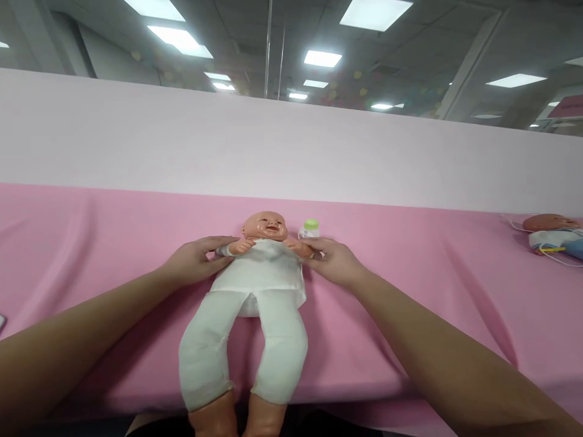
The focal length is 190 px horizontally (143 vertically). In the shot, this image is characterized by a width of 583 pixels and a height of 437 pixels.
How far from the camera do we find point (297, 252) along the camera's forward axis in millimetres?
364

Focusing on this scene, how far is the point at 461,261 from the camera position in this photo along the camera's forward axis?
55.7 centimetres

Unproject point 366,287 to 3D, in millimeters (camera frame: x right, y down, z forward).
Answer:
(120, 147, 310)

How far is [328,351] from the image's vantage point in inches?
10.99

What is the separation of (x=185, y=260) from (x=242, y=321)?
16.3cm

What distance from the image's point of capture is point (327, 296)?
0.380m

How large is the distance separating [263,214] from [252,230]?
0.065m

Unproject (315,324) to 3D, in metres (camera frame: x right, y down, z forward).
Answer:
(0.040, 0.233, 0.321)

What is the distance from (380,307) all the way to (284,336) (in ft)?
0.498

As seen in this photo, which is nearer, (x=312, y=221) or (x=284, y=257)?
(x=284, y=257)

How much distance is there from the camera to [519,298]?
410 millimetres

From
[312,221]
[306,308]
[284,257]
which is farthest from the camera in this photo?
[312,221]

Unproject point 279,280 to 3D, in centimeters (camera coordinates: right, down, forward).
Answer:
(-2.1, 14.5, 34.0)

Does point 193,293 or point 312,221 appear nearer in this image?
point 193,293

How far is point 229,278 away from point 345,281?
19.7cm

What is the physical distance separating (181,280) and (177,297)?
0.223 ft

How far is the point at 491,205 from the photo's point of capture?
1.138 m

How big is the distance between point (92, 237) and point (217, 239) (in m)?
0.374

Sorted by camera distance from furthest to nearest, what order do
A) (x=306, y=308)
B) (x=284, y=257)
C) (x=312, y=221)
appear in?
(x=312, y=221) > (x=284, y=257) > (x=306, y=308)

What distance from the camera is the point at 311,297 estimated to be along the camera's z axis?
14.88 inches

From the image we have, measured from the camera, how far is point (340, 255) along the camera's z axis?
33.7 centimetres

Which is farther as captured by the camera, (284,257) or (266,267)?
(284,257)

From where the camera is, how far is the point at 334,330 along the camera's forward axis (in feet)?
1.031
